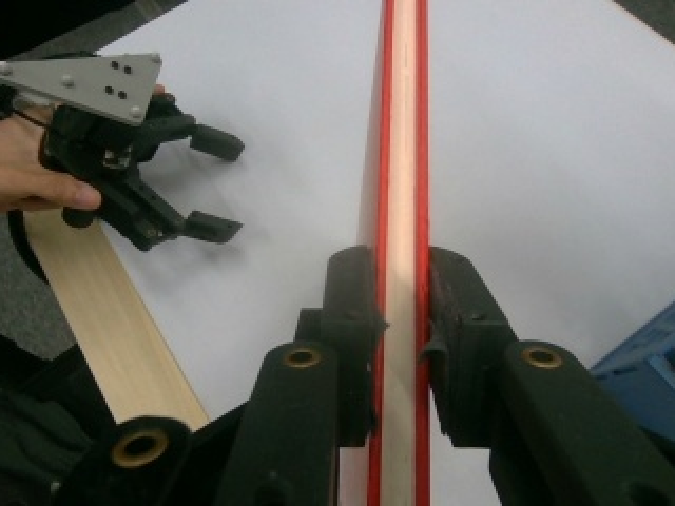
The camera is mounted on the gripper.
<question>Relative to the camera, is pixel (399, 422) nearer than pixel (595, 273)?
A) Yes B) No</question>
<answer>A)</answer>
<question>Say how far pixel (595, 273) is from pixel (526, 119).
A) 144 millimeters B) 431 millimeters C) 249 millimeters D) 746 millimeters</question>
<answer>A)</answer>
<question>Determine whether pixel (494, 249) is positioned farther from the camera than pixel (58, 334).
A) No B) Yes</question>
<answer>A)</answer>
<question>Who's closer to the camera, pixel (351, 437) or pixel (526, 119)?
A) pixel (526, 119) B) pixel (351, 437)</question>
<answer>B)</answer>
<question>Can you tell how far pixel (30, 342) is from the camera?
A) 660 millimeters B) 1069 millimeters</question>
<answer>B)</answer>
